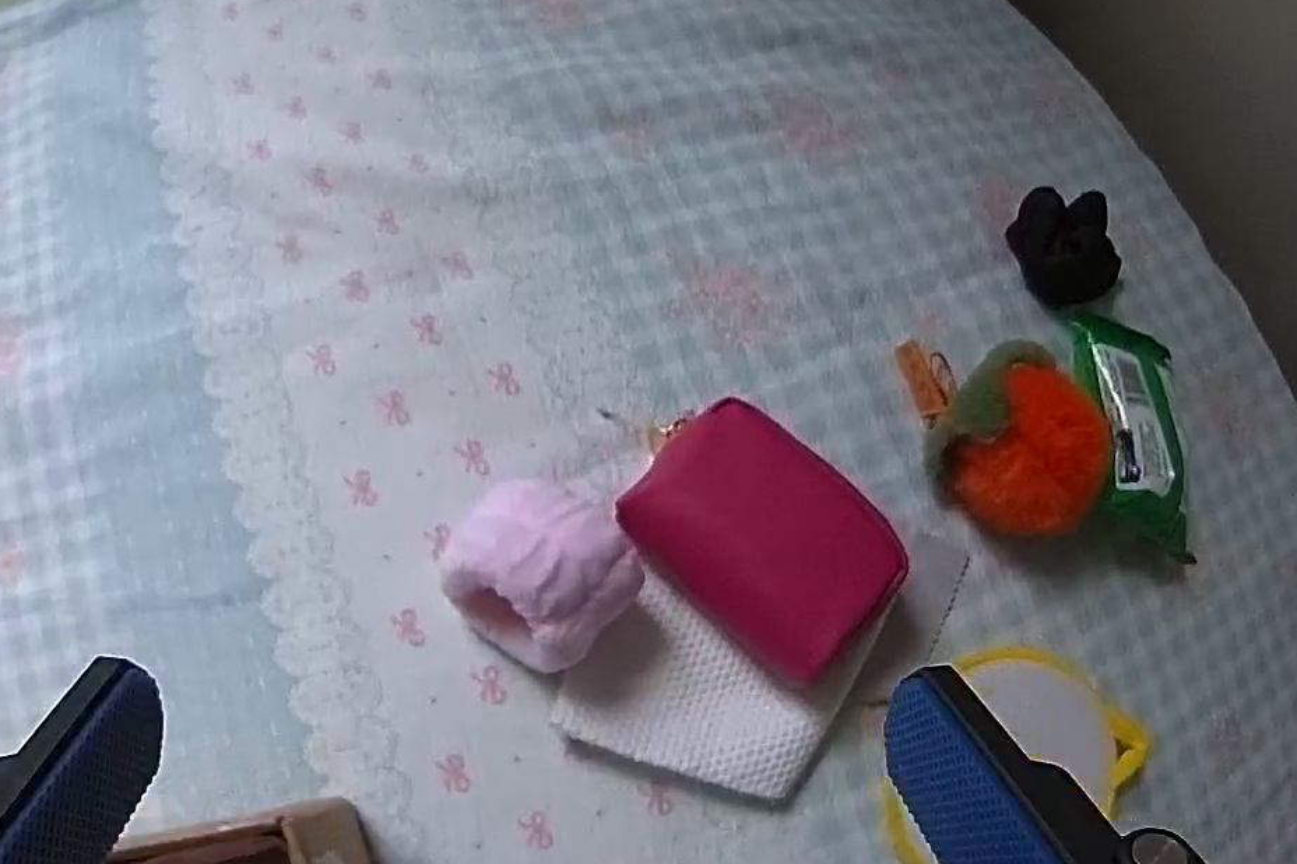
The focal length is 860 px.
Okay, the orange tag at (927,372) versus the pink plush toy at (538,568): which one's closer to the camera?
The pink plush toy sits closer.
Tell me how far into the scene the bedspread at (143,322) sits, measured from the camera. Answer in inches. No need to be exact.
Roughly 15 in from the viewpoint.
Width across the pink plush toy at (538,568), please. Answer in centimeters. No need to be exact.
Close to 6 cm.
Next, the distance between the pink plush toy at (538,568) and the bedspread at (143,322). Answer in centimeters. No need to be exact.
23 cm or so.
